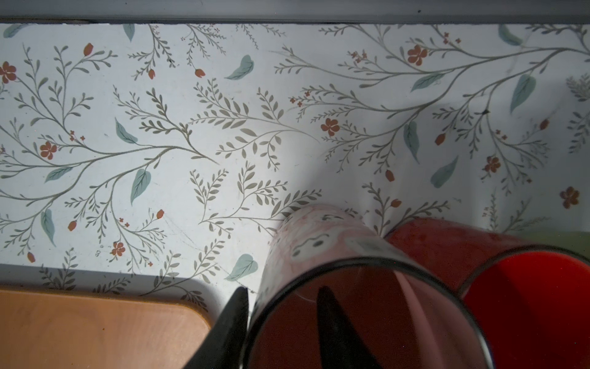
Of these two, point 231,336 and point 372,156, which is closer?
point 231,336

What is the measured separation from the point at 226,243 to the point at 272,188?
6.3cm

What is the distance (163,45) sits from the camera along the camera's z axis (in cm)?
18.4

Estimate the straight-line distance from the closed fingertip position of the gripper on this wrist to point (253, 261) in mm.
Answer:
99

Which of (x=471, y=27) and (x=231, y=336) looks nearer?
(x=231, y=336)

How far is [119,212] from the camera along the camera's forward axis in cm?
19.1

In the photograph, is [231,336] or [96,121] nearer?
[231,336]

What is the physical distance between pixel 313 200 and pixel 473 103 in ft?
0.518

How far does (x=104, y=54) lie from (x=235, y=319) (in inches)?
9.39

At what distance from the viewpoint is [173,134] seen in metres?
0.187

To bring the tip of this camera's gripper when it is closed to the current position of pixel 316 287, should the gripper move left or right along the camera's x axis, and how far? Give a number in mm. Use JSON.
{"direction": "right", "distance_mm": 27}

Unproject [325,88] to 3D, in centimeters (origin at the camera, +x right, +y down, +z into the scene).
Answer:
(3.6, -7.5, 18.1)

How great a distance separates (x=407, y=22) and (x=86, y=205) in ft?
1.071

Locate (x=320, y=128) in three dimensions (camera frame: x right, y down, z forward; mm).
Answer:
(31, -42, 182)

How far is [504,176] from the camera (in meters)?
0.178

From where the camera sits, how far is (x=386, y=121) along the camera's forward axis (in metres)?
0.180

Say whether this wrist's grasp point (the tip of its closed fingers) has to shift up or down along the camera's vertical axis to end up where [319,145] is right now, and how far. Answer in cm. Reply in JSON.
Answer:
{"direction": "up", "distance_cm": 7.8}

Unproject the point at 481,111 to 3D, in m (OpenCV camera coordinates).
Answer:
(0.169, -0.055, 0.177)

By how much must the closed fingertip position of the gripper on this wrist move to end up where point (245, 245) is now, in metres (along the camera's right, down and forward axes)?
(-0.034, 0.005, 0.094)

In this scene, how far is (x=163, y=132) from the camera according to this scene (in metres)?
0.187

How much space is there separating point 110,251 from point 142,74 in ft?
0.509

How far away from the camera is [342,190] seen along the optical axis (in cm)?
18.4

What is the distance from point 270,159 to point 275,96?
0.053 meters

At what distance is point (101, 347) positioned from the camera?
19.1 centimetres

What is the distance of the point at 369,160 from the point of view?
7.16 inches
